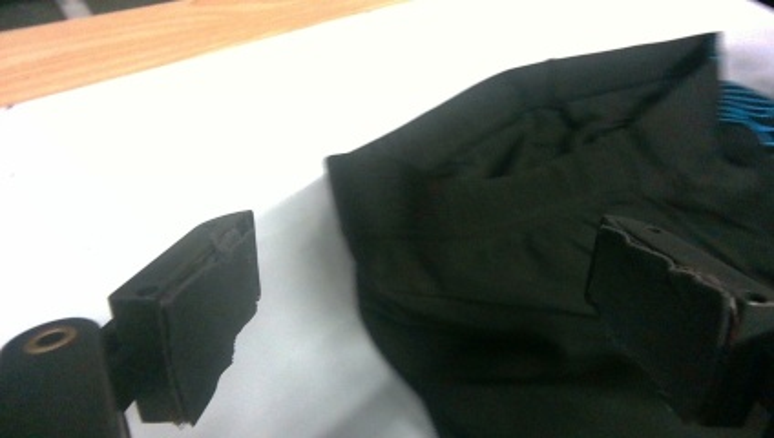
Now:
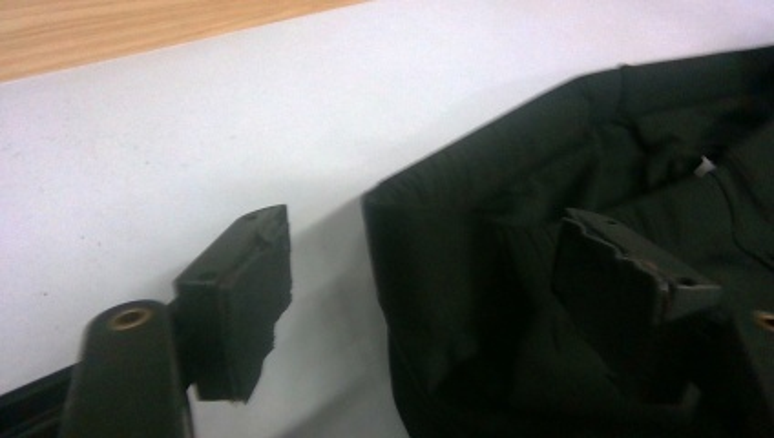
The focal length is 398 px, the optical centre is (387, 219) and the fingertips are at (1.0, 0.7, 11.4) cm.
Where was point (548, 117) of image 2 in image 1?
[481, 102]
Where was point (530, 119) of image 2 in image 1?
[466, 104]
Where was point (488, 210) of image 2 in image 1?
[436, 175]
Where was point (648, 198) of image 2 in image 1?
[562, 157]
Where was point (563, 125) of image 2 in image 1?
[494, 107]
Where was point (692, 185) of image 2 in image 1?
[597, 146]
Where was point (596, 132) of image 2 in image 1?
[531, 115]
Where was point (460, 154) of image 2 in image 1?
[411, 133]
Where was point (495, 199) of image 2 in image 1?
[442, 168]
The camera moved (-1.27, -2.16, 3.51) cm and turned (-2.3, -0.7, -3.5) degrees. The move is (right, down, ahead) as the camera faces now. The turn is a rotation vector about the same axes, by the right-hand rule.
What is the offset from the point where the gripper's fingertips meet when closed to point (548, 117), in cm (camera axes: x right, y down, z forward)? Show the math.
In image 1: (481, 102)
Lens distortion: small
Without the rotation = (481, 102) rotated by (2.3, 0.7, 3.5) degrees = (495, 90)
Parallax in x = 495 - 548 = -53 px
Pixels from centre = 495 - 387 = 108 px
Depth = (focal length × move right - pixels from centre × move ahead) / parallax = (398 × (-1.27) - 108 × 3.51) / (-53) = (-505.46 - 379.08) / (-53) = -884.54 / (-53) = 16.7 cm
Right of the camera = (x - centre x) × depth / focal length = (548 - 387) × 16.7 / 398 = 6.8 cm
Down from the camera = (y - centre y) × depth / focal length = (117 - 219) × 16.7 / 398 = -4.3 cm
From the fingertips = (right, down, depth) - fingertips = (6.8, -4.3, 16.7) - (1.0, 0.7, 11.4) = (5.8, -5.0, 5.3) cm
Between the fingers? no
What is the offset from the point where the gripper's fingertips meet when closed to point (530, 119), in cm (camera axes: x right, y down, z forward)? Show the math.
In image 1: (466, 104)
Lens distortion: small
Without the rotation = (466, 104) rotated by (2.3, 0.7, 3.5) degrees = (480, 91)
Parallax in x = 480 - 530 = -50 px
Pixels from centre = 480 - 387 = 93 px
Depth = (focal length × move right - pixels from centre × move ahead) / parallax = (398 × (-1.27) - 93 × 3.51) / (-50) = (-505.46 - 326.43) / (-50) = -831.89 / (-50) = 16.6 cm
Right of the camera = (x - centre x) × depth / focal length = (530 - 387) × 16.6 / 398 = 6.0 cm
Down from the camera = (y - centre y) × depth / focal length = (119 - 219) × 16.6 / 398 = -4.2 cm
From the fingertips = (right, down, depth) - fingertips = (6.0, -4.2, 16.6) - (1.0, 0.7, 11.4) = (5.0, -4.9, 5.2) cm
Between the fingers? no
